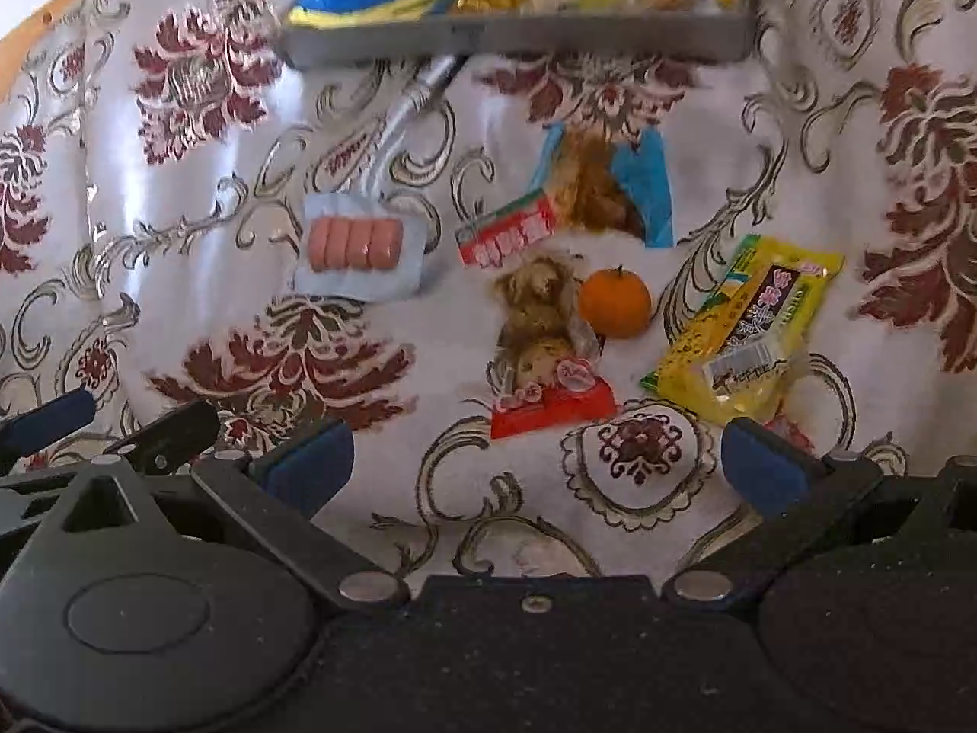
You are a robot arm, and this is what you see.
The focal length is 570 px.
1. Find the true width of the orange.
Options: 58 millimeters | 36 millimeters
36 millimeters
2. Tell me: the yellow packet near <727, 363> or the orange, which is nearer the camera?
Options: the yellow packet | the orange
the yellow packet
